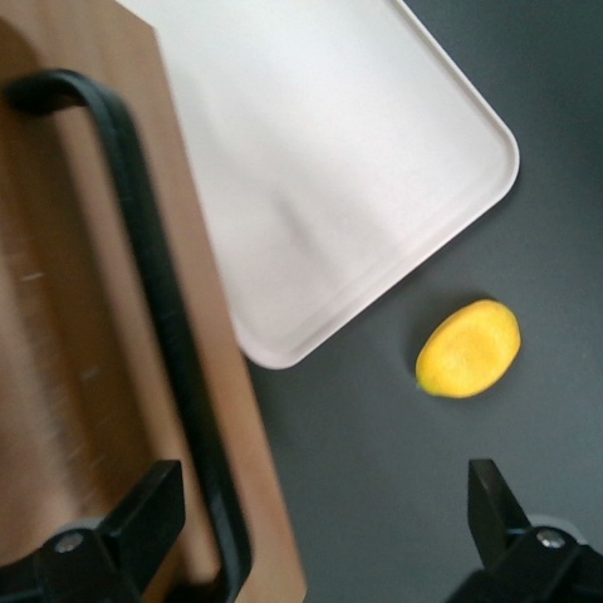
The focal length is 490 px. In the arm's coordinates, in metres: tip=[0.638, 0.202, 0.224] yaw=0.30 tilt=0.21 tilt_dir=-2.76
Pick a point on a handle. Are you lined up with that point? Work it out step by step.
Handle: pixel (151, 289)
Where the gripper would land: (403, 325)
Error right in the image ≈ -0.052 m
Error up in the image ≈ 0.058 m
Image right, in the arm's axes = (cos(yaw), sin(yaw)) = (cos(0.30), sin(0.30)) = (0.955, 0.296)
Image up, in the arm's axes = (-sin(yaw), cos(yaw)) = (-0.296, 0.955)
Move = error right * image right + error up * image up = -0.052 * (0.955, 0.296) + 0.058 * (-0.296, 0.955) = (-0.067, 0.040) m
New position = tip + move = (0.638, 0.202) + (-0.067, 0.040) = (0.571, 0.242) m
Length of the move = sqrt((-0.067)^2 + 0.040^2) = 0.078 m
Lined up (within 0.02 m)? 0.078 >= 0.02, so no
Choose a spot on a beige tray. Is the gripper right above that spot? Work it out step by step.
Beige tray: pixel (322, 165)
Where the gripper would land: (403, 325)
Error right in the image ≈ -0.061 m
Error up in the image ≈ 0.127 m
Image right, in the arm's axes = (cos(yaw), sin(yaw)) = (cos(0.30), sin(0.30)) = (0.955, 0.296)
Image up, in the arm's axes = (-sin(yaw), cos(yaw)) = (-0.296, 0.955)
Move = error right * image right + error up * image up = -0.061 * (0.955, 0.296) + 0.127 * (-0.296, 0.955) = (-0.096, 0.103) m
New position = tip + move = (0.638, 0.202) + (-0.096, 0.103) = (0.542, 0.305) m
Length of the move = sqrt((-0.096)^2 + 0.103^2) = 0.141 m
Lined up (within 0.02 m)? 0.141 >= 0.02, so no
